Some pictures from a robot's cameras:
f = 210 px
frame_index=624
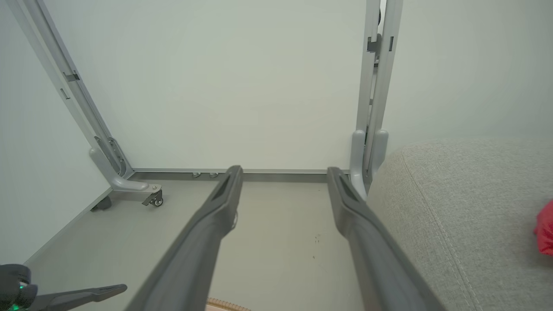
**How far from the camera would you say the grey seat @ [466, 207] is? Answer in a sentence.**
The grey seat @ [466, 207] sits 10.0 in from the camera.

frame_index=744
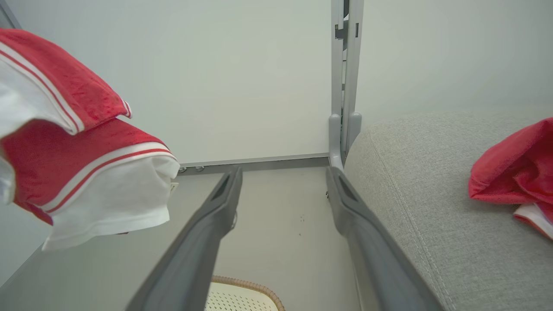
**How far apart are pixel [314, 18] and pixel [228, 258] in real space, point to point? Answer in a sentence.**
The direct distance between pixel [314, 18] and pixel [228, 258] works out to 29.1 in.

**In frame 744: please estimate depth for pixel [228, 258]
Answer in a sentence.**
Pixel [228, 258] lies at roughly 25.0 in from the camera.

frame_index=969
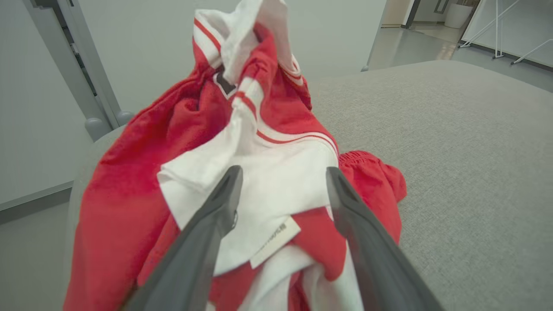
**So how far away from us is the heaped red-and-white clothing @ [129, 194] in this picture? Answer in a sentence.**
Measured from the camera, the heaped red-and-white clothing @ [129, 194] is 5.0 in away.

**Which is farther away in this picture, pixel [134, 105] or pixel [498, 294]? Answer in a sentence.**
Between pixel [134, 105] and pixel [498, 294], the greater distance from the camera belongs to pixel [134, 105].

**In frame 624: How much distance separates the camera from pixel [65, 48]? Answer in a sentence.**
The camera sees pixel [65, 48] at a depth of 26.8 in.

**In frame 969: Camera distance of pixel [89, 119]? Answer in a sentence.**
Along the camera's viewing axis, pixel [89, 119] is 19.8 in out.

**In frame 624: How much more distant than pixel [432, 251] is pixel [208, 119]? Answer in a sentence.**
Relative to pixel [432, 251], pixel [208, 119] is further back by 20.4 in.

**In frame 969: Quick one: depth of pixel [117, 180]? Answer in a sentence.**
The camera sees pixel [117, 180] at a depth of 5.1 in.

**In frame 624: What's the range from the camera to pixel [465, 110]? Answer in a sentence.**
The estimated depth of pixel [465, 110] from the camera is 23.7 in.

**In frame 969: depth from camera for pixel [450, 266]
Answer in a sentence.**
The depth of pixel [450, 266] is 6.0 in.

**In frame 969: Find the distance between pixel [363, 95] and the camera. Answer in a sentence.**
Relative to the camera, pixel [363, 95] sits at a depth of 14.6 in.

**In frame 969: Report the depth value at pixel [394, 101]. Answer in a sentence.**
The camera sees pixel [394, 101] at a depth of 14.1 in.

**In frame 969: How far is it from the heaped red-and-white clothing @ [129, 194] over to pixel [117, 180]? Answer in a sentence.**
The direct distance between the heaped red-and-white clothing @ [129, 194] and pixel [117, 180] works out to 0.5 in.

